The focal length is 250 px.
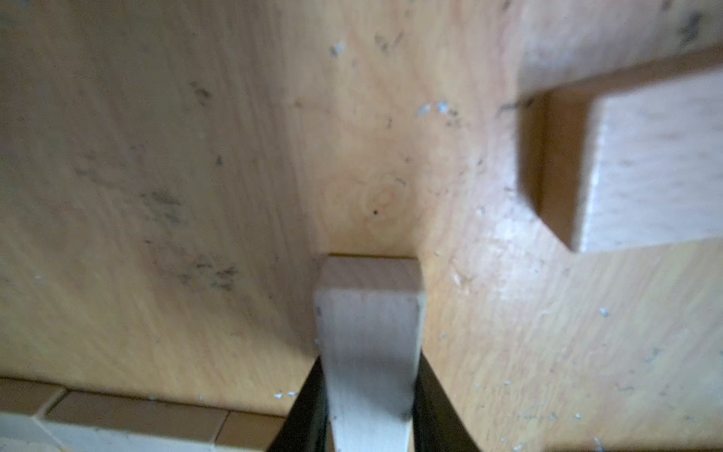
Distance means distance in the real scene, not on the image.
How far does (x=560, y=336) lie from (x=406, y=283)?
0.056 metres

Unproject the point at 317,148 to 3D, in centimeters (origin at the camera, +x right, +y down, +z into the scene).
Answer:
(-1.0, -1.6, 5.9)

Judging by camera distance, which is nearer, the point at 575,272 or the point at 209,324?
the point at 575,272

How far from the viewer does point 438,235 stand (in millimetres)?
65

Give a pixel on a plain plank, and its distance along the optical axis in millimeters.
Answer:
[369,332], 66 millimeters

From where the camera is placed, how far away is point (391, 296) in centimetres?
6.1

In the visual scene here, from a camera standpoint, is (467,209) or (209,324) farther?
(209,324)

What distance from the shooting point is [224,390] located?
0.114 m

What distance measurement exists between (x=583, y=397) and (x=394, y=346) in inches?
3.10

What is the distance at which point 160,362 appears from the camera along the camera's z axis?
0.109 m

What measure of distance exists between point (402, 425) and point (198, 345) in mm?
82

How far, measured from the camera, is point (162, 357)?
10.7cm

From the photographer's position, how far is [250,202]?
0.221ft

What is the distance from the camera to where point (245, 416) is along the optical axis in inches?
4.67

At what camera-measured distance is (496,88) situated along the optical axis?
4.9cm

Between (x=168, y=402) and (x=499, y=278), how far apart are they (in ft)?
0.526

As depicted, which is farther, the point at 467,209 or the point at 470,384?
the point at 470,384

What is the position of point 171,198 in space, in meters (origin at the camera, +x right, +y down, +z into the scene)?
(-0.053, -0.007, 0.070)
